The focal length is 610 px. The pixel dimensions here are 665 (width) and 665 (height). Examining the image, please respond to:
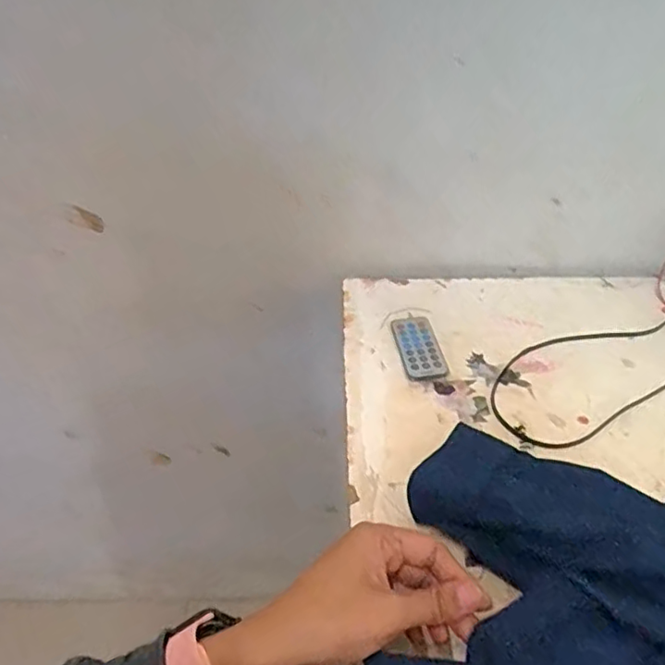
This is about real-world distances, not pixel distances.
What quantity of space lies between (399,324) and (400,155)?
16.7cm

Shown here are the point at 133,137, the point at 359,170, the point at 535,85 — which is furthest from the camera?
the point at 359,170

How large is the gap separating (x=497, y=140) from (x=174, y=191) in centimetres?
33.0

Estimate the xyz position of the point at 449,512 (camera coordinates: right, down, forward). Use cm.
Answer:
(8.2, 12.6, 42.4)

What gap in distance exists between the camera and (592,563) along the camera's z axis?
1.294ft

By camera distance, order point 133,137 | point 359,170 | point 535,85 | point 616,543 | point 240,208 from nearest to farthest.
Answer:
point 616,543, point 133,137, point 535,85, point 359,170, point 240,208

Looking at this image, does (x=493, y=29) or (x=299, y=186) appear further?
(x=299, y=186)

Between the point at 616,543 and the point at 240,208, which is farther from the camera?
the point at 240,208

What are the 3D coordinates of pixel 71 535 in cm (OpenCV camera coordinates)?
(-49.3, 38.4, 115.0)

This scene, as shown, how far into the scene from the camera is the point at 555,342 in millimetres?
606

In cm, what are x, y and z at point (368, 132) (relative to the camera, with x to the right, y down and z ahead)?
(3.4, -18.7, 57.1)

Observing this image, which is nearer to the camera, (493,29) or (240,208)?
(493,29)

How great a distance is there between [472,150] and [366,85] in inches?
5.55

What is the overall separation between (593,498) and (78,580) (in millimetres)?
1116

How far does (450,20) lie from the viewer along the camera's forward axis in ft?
1.629

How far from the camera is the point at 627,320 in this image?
0.631 metres

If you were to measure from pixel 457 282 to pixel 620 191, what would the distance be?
18.9 cm

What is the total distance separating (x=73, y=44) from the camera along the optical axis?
0.320m

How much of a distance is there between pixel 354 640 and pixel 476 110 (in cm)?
46.5

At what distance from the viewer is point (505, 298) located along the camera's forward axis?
663mm

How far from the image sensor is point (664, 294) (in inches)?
25.82

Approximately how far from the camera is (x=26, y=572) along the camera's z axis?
1.186m

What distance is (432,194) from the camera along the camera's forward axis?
63.9 centimetres
